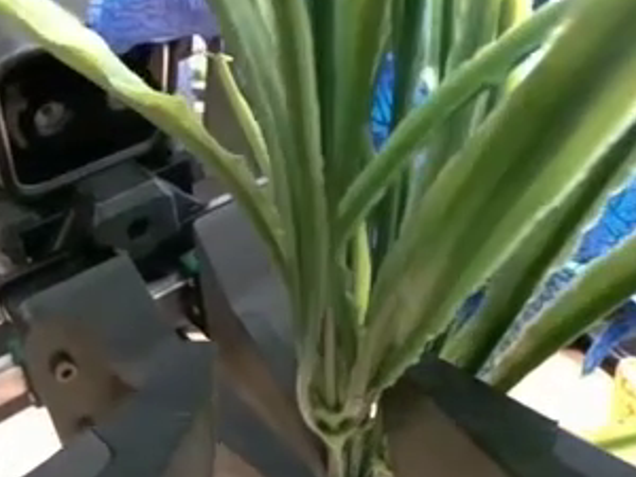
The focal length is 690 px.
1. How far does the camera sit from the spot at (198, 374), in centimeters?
It's roughly 9.0 centimeters from the lens.
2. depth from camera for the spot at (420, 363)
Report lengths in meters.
Roughly 0.097 meters from the viewpoint.
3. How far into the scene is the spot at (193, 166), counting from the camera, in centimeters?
The spot at (193, 166) sits about 18.2 centimeters away.
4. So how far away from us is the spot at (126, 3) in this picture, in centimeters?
I'd say 14.5 centimeters.
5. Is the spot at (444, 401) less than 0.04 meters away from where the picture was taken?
nope
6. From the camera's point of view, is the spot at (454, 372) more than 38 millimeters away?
yep
